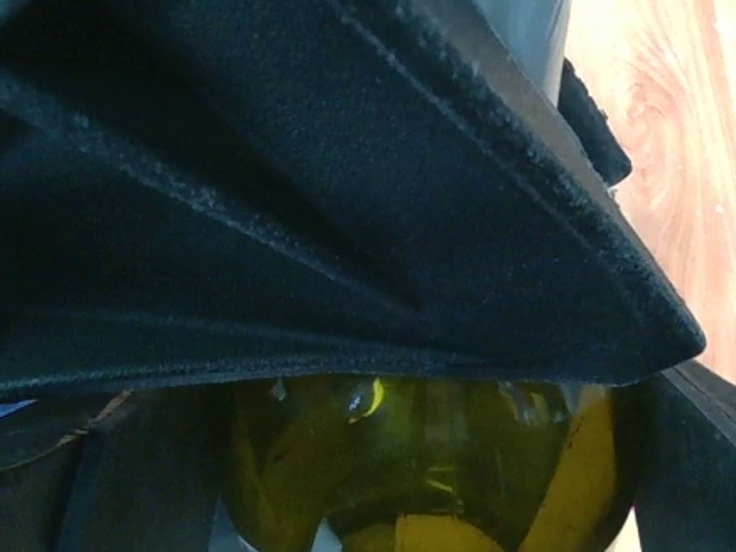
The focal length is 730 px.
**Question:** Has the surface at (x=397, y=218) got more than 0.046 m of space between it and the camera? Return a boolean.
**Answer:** true

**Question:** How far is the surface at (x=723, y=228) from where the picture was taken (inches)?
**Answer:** Around 12.1 in.

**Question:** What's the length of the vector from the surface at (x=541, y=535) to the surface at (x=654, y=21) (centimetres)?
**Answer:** My estimate is 27.2 cm.

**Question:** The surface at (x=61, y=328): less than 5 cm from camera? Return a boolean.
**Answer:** false

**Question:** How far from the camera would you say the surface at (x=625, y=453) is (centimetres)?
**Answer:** The depth is 11.4 cm.

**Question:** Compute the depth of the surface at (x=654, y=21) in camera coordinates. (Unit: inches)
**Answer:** 12.1 in or so.

